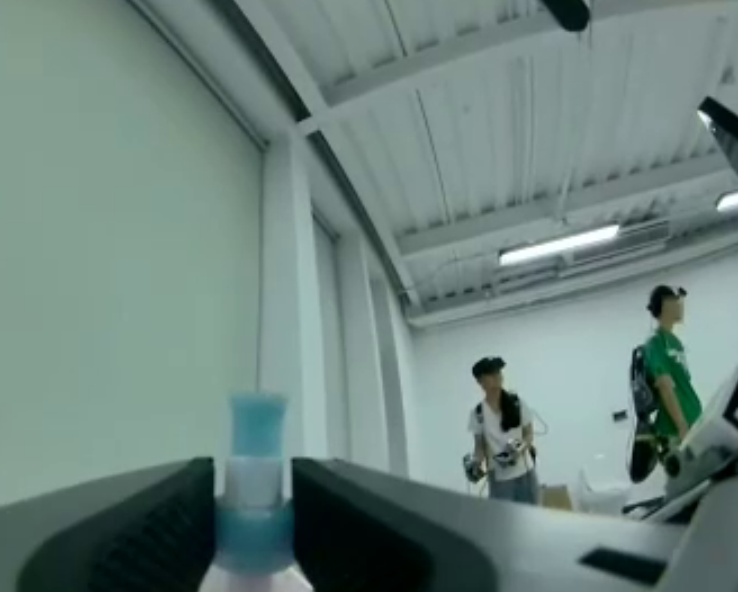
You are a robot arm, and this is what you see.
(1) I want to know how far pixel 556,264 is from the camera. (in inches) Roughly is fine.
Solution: approximately 155 inches
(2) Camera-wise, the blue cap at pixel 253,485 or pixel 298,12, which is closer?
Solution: the blue cap at pixel 253,485
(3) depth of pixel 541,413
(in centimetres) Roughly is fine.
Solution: approximately 374 centimetres
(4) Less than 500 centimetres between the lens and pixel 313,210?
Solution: yes
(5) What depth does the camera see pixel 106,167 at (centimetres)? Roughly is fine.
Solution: approximately 64 centimetres
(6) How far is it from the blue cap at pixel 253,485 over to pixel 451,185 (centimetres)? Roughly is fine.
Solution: approximately 283 centimetres
